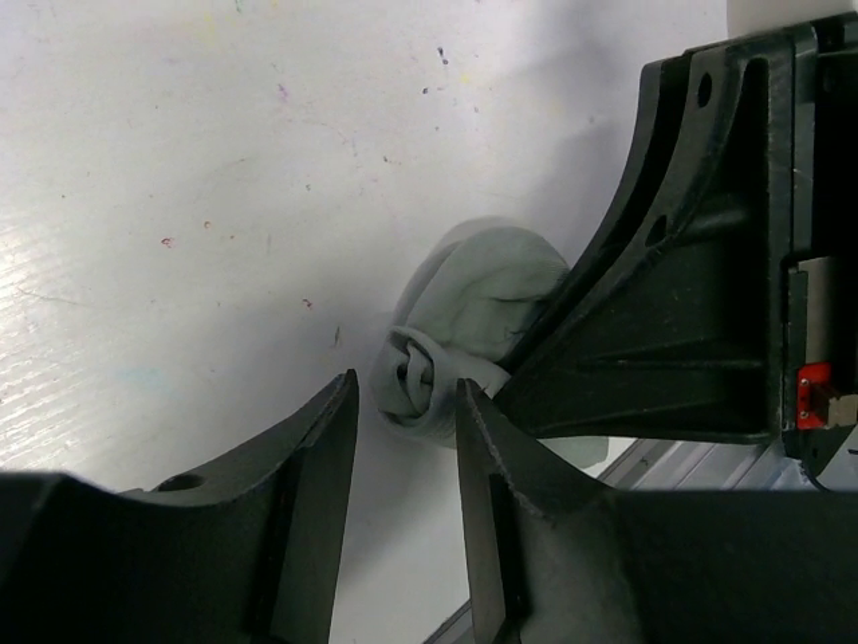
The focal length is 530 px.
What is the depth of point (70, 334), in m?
0.135
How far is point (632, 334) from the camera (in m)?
0.150
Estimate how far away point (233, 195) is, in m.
0.155
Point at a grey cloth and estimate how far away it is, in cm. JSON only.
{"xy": [475, 295], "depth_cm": 18.4}
